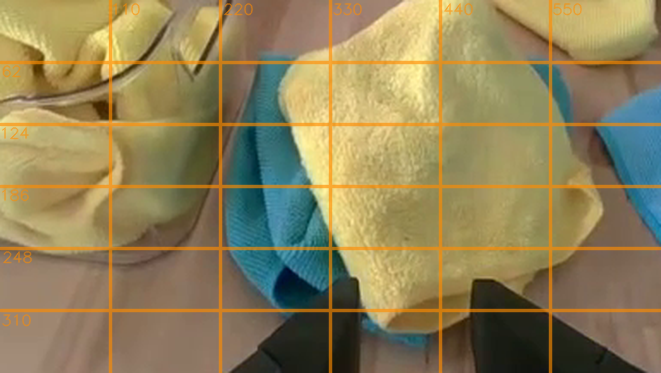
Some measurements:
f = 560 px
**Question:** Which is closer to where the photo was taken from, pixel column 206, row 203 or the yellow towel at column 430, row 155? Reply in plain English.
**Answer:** The yellow towel at column 430, row 155, it seems.

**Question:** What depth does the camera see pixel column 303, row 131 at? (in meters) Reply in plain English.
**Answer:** Somewhere near 0.233 m.

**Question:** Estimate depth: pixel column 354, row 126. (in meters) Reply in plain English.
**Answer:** Approximately 0.225 m.

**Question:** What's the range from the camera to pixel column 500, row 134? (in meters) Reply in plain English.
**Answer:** Its depth is about 0.245 m.

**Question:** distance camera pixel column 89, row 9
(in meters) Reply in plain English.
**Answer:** 0.236 m from the camera.

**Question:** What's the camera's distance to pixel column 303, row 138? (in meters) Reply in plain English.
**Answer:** 0.232 m or so.

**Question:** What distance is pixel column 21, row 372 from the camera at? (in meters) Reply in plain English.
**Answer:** That's 0.221 m.

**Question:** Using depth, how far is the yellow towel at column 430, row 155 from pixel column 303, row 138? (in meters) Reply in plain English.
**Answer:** I'd say 0.053 m.

